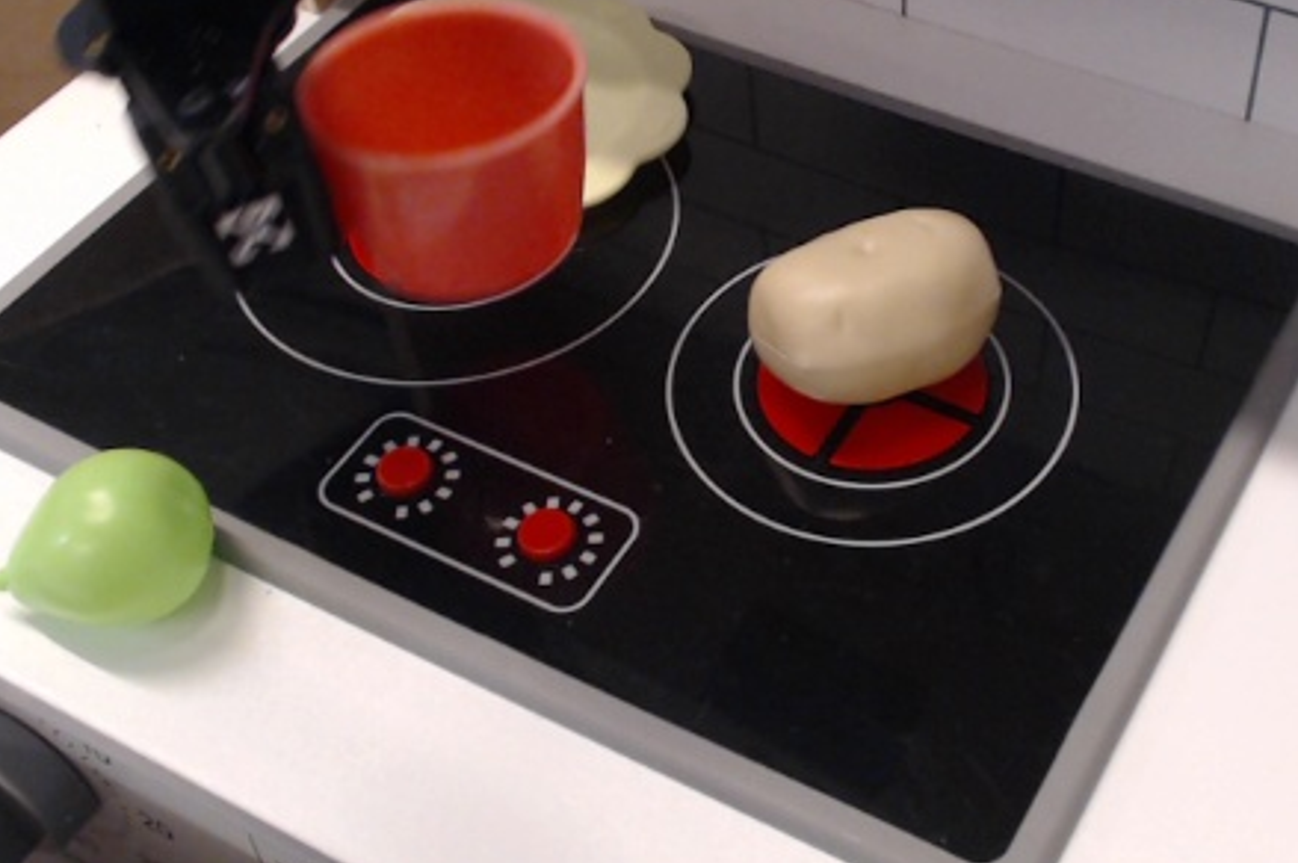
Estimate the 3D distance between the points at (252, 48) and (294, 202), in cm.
5.3
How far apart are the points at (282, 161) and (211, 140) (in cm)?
4.2
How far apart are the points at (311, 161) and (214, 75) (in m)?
0.04
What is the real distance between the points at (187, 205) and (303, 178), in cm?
2.6
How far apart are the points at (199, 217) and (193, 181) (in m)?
0.009
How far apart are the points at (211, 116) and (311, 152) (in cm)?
4.1
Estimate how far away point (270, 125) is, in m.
0.34
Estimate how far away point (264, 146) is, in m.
0.34
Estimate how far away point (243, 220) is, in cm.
31.7
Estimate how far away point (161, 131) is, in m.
0.33
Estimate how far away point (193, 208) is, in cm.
34.2
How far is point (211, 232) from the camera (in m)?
0.35
